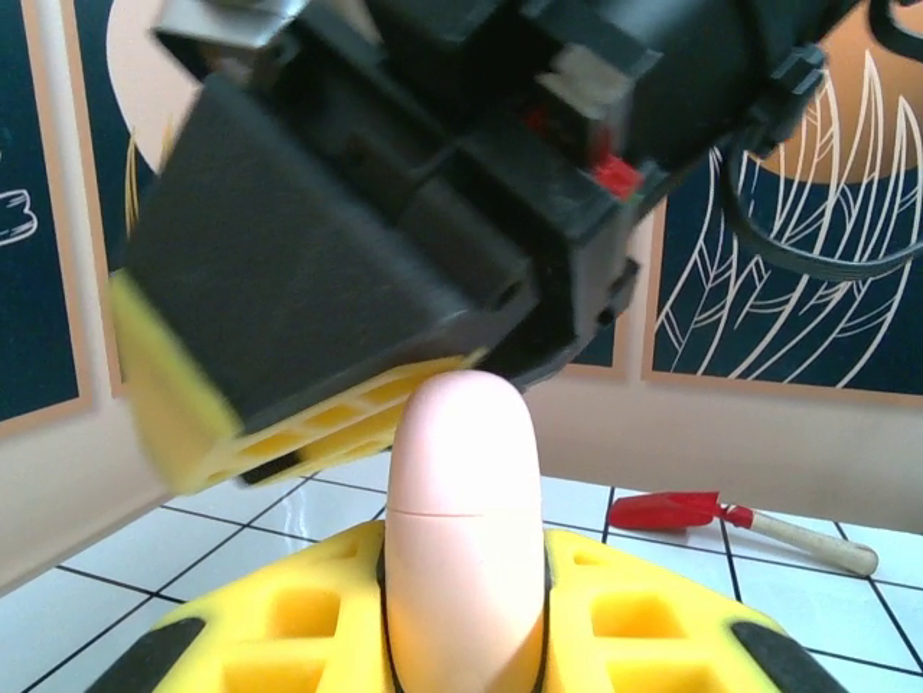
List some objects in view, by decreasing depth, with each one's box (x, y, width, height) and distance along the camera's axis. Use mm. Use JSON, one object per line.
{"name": "framed botanical print", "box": [645, 6, 278, 398], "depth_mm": 519}
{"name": "framed botanical print", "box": [61, 0, 137, 394], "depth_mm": 512}
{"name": "red trowel", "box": [607, 492, 271, 84], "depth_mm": 502}
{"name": "framed botanical print", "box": [0, 0, 91, 436], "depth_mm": 460}

